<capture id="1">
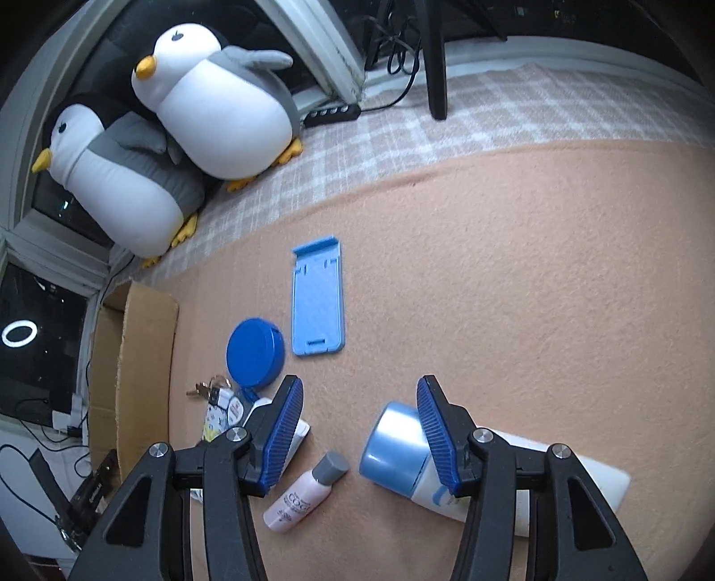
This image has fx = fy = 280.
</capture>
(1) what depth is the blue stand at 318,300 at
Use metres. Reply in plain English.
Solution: Its depth is about 0.177 m.
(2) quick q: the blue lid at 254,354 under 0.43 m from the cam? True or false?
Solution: True.
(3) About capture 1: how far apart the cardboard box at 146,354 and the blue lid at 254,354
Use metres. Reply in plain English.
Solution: I get 0.136 m.
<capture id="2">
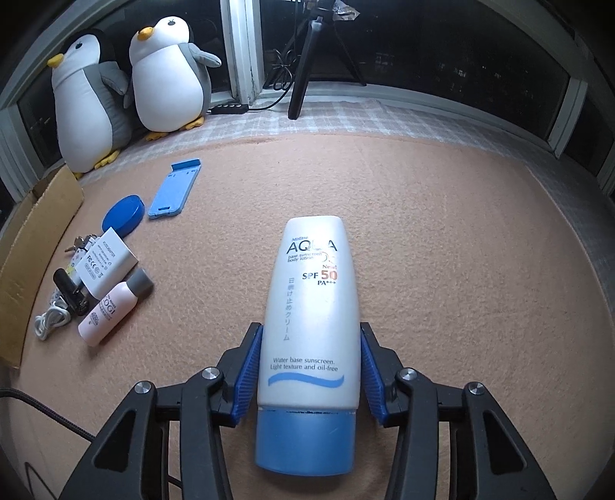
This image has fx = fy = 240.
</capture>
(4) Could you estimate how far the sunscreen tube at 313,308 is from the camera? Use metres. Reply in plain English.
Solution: The depth is 0.101 m.
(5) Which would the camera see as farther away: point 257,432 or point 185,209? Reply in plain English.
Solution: Point 185,209 is the farther one.
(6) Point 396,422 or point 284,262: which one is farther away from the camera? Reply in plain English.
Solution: Point 284,262 is further.
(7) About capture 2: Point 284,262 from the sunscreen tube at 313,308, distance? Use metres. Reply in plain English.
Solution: About 0.030 m, straight-line.
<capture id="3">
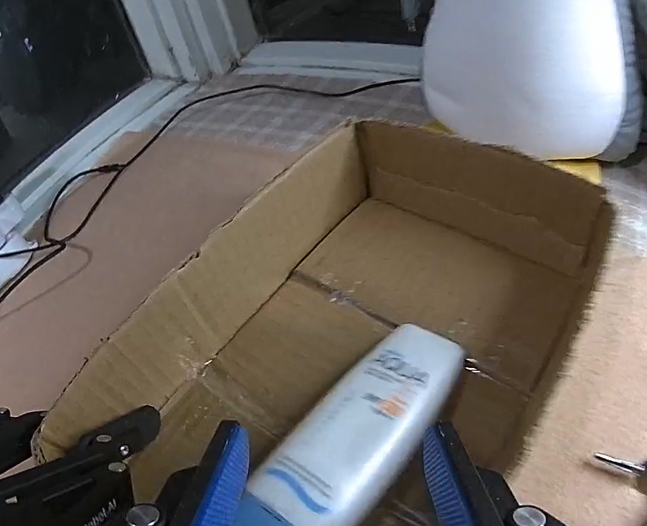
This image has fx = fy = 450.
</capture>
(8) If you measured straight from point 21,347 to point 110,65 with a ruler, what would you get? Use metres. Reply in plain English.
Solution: Straight line: 0.385 m.
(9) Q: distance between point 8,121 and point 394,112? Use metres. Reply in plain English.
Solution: About 0.431 m, straight-line.
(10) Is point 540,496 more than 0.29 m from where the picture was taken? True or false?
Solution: False.
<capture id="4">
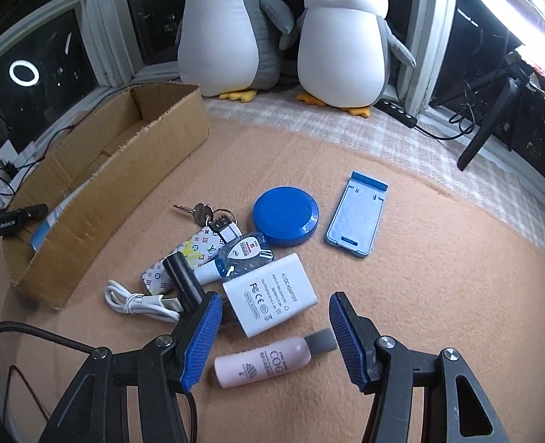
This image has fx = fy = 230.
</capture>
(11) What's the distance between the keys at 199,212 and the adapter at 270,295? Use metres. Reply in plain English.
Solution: I get 0.096 m.
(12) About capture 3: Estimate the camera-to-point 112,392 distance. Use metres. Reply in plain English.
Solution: Its depth is about 0.191 m.
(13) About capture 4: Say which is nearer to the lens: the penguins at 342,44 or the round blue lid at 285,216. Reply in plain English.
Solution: It's the round blue lid.
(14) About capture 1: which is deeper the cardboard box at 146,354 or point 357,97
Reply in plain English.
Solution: That would be point 357,97.
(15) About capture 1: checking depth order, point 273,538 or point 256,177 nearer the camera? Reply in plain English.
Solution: point 273,538
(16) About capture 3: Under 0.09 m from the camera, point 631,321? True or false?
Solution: False.
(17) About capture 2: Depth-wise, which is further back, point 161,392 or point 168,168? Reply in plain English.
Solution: Looks like point 168,168.
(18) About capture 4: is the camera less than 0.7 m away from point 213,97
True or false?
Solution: True.
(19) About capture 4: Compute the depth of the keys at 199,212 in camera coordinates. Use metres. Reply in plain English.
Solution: Estimated at 0.182 m.
